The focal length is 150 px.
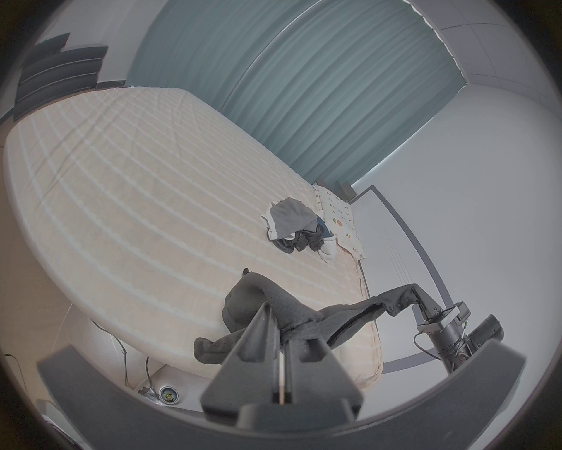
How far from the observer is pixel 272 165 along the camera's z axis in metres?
1.08

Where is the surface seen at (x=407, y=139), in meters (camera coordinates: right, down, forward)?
(1.457, -0.977, 1.279)

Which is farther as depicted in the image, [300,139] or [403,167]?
[300,139]

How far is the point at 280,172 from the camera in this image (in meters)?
1.10

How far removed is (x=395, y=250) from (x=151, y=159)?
4.423 ft

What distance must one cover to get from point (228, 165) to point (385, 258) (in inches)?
43.64

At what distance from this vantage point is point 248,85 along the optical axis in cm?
117.3

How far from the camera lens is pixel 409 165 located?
1.11 metres

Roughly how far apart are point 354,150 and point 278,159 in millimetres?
917

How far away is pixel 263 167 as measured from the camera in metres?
0.97

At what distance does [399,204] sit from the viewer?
3.367 ft

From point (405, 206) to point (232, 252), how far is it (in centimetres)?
124.7

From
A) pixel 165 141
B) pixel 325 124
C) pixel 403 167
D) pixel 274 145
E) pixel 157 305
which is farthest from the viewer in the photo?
pixel 274 145

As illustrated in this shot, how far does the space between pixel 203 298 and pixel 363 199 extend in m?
1.53

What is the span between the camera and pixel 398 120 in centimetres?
118.2

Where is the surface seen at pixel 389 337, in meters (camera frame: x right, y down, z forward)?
(0.576, 0.594, 0.576)

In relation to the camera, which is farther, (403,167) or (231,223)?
(403,167)

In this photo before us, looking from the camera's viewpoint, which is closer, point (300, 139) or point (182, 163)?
point (182, 163)

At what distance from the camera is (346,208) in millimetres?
1371

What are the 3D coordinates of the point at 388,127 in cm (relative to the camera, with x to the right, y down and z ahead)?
(117.8, -106.6, 126.0)

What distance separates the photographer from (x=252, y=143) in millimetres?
1120

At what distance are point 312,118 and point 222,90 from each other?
982mm

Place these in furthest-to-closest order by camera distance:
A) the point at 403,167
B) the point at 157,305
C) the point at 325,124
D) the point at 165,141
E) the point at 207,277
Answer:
the point at 325,124, the point at 403,167, the point at 165,141, the point at 207,277, the point at 157,305
